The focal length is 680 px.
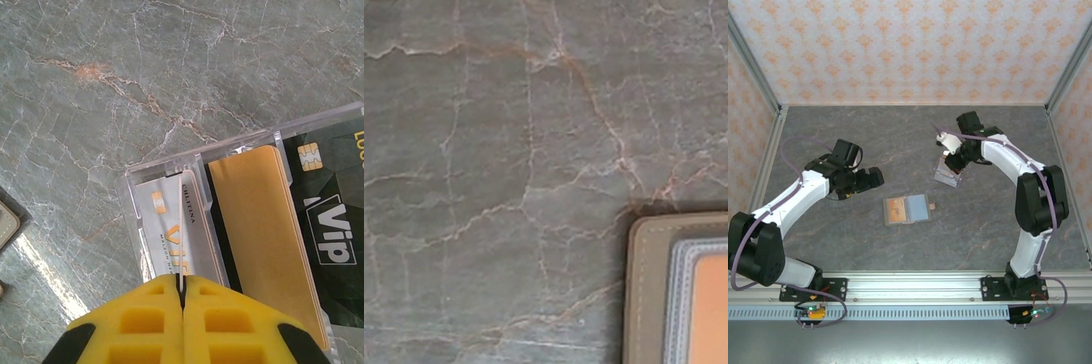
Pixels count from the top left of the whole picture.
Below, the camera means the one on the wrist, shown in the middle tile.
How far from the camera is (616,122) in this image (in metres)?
0.192

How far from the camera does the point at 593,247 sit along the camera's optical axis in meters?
0.199

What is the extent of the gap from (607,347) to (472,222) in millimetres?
58

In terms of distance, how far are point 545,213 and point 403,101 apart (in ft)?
0.162

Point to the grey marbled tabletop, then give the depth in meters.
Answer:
(406, 75), 0.174 meters

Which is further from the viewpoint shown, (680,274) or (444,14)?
(680,274)

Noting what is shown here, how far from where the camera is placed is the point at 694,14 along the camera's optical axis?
0.191m

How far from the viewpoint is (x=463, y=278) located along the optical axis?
19.0 cm

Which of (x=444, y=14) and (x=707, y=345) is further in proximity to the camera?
(x=707, y=345)

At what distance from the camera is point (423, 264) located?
186 mm

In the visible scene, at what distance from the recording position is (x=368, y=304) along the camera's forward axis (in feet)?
0.604

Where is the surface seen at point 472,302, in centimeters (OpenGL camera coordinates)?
(-2.0, -3.3, -19.2)

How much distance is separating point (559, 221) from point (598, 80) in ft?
0.134

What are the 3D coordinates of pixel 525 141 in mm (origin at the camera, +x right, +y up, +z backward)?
(-5, 11, -186)

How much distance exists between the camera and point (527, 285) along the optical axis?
19.5cm

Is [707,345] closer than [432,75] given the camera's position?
No

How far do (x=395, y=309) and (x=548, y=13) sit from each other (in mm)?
88

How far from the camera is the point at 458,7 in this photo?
17.4cm
